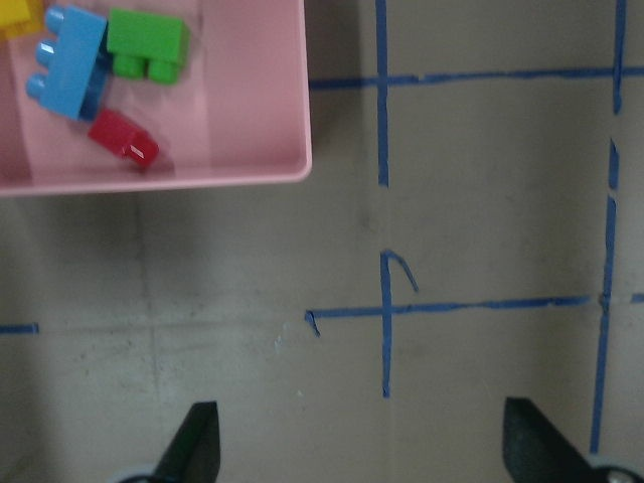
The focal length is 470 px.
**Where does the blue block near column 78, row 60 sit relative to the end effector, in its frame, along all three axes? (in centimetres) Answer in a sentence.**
Your fingertips get to the blue block near column 78, row 60 if you move the hand 23.0 centimetres left, 18.9 centimetres up and 27.4 centimetres forward.

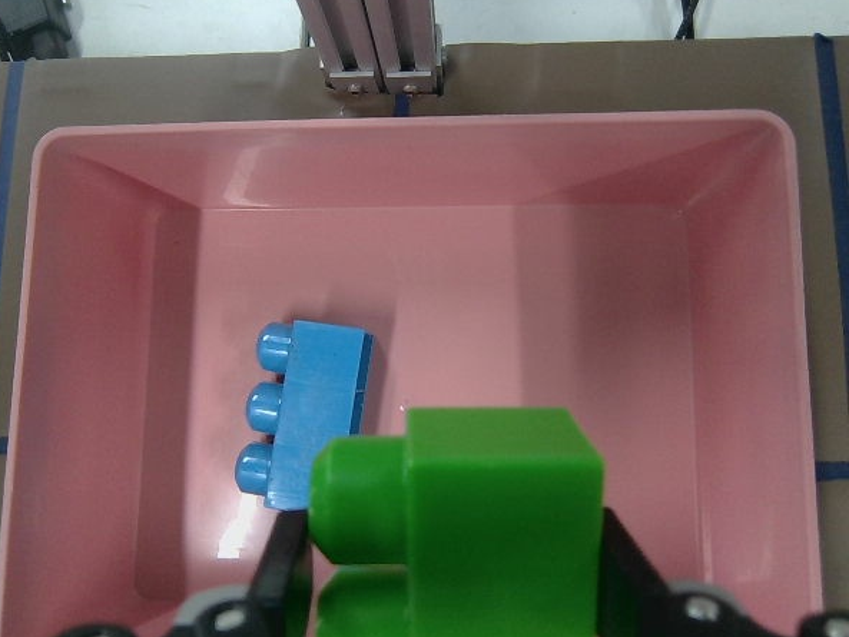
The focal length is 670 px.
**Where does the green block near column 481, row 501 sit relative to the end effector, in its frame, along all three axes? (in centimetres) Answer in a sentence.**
Your fingertips get to the green block near column 481, row 501 if you move the hand 0.5 centimetres right, 2.3 centimetres up and 3.1 centimetres back.

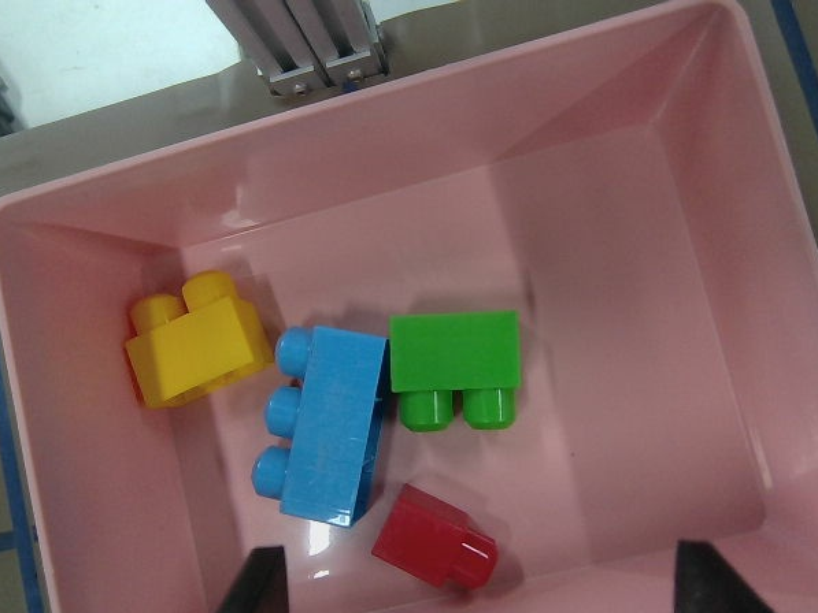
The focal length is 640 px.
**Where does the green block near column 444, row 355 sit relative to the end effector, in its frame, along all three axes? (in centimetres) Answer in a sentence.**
Your fingertips get to the green block near column 444, row 355 if you move the hand 0.5 centimetres left, 2.8 centimetres up and 15.3 centimetres forward.

